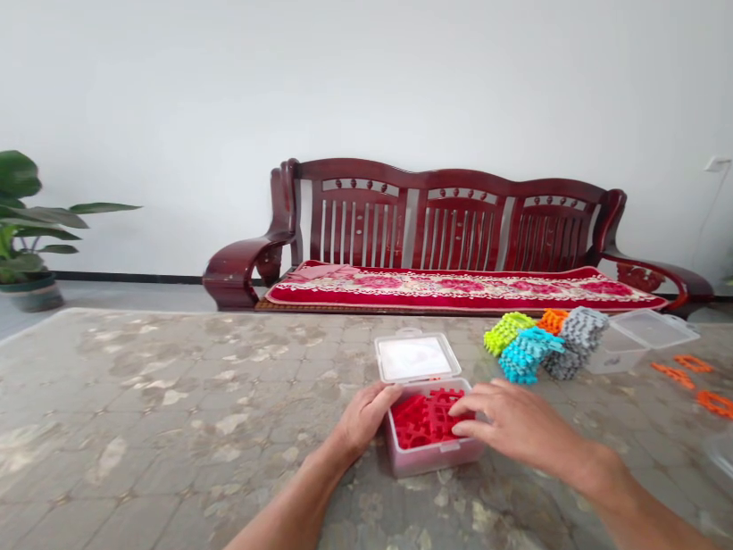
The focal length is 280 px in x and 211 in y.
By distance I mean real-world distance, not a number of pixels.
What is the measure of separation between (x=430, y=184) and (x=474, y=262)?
56.3 cm

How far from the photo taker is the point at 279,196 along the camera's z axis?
1333 millimetres

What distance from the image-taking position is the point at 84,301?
5.571ft

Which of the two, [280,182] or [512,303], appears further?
[280,182]

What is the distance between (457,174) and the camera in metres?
1.29

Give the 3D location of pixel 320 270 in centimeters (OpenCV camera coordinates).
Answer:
(-19.4, -2.6, 131.1)

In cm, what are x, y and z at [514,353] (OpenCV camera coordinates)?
(26.3, 18.6, 46.6)

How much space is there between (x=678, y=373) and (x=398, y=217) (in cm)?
120.3

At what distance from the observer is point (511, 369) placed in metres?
0.47

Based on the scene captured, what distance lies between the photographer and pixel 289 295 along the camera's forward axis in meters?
1.03

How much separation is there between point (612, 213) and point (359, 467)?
172.8 centimetres

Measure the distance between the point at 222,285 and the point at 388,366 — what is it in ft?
2.35

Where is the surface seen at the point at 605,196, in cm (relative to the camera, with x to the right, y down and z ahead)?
(124.6, -54.7, 125.6)

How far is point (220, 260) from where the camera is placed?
3.202 feet

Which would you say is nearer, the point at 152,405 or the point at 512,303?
the point at 152,405

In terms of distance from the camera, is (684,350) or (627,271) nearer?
(684,350)

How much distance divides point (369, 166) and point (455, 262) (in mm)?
744

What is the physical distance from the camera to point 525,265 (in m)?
1.39

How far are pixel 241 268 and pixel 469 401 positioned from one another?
2.783 feet

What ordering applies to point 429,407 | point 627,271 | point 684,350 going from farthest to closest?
point 627,271, point 684,350, point 429,407

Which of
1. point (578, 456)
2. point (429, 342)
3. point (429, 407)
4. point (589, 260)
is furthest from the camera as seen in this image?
point (589, 260)

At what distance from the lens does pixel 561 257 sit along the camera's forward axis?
1.39 meters

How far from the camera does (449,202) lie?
132.2 cm
